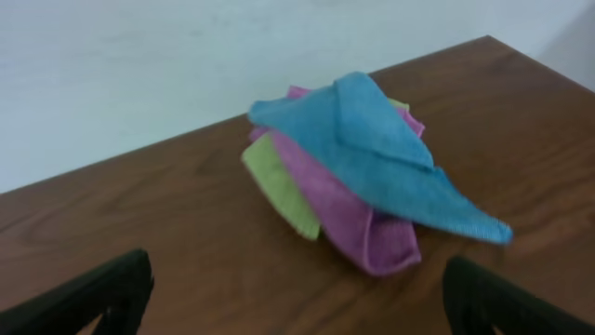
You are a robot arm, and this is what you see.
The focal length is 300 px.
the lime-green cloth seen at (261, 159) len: 13.0 cm.
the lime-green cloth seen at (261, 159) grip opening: 3.5 cm.
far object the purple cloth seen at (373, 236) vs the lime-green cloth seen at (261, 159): The lime-green cloth.
